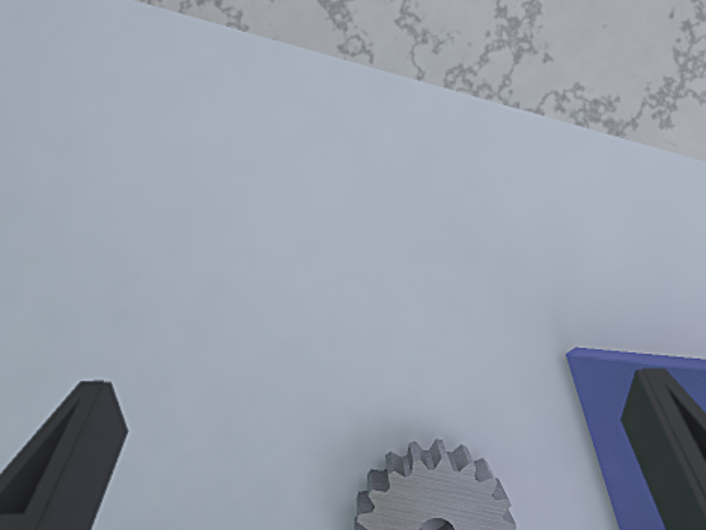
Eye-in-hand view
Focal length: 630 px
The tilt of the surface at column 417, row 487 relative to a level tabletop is 0 deg.
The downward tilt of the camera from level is 82 deg.
